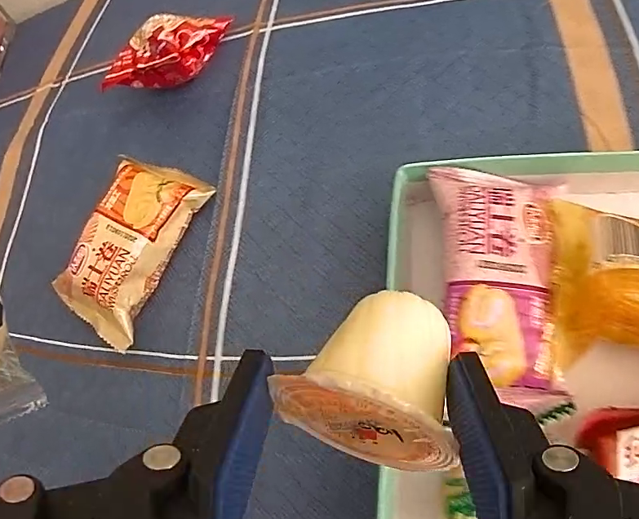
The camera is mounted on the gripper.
- Point to an orange flat snack packet, then give the depth in inches. Not visible? Then just say None.
= (x=133, y=260), 9.7 inches
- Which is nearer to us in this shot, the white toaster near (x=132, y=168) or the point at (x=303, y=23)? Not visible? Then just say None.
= None
- Where in the image do you see the blue plaid bedspread, and how far from the camera (in inches)? Not visible? Then just say None.
= (x=361, y=113), 10.6 inches
- Distance of the jelly cup from the lens? (Unit: inches)
Not visible? Then just say None.
= 3.8
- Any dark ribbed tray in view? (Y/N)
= N
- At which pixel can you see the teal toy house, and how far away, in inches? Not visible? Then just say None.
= None
